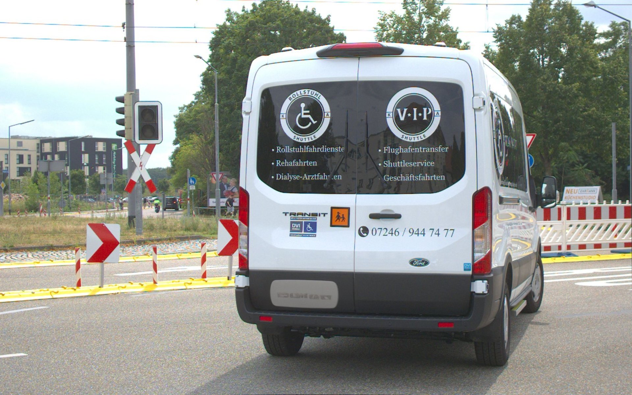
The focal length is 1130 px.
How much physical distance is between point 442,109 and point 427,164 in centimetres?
40

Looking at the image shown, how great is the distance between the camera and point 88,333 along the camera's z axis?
10.7 metres

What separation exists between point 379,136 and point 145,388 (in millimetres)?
2433

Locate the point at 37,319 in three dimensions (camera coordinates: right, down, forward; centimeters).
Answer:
(-304, 137, 1236)

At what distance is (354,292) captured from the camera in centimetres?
796

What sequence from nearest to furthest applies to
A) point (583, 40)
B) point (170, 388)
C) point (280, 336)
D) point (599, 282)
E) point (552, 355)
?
point (170, 388), point (280, 336), point (552, 355), point (599, 282), point (583, 40)

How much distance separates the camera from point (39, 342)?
10304 millimetres

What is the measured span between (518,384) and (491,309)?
836 millimetres

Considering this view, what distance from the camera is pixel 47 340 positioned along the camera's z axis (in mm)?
10207

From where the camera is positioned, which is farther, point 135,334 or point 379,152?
point 135,334

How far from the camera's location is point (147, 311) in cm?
1251

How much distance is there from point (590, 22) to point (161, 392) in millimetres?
52539

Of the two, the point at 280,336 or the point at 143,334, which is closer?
the point at 280,336

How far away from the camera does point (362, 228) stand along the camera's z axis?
8044 millimetres

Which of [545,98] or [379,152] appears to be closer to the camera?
[379,152]

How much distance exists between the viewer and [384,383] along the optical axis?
834cm

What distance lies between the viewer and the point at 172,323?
11.5 m

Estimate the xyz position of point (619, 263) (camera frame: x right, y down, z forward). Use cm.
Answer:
(559, 126, 2060)

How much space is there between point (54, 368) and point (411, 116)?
3.43 meters

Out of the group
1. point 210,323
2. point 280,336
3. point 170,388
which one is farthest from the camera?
point 210,323

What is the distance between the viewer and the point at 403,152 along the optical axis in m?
7.95

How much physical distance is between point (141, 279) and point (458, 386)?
882 cm

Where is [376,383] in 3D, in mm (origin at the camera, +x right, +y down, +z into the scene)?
(462, 1394, 8314)
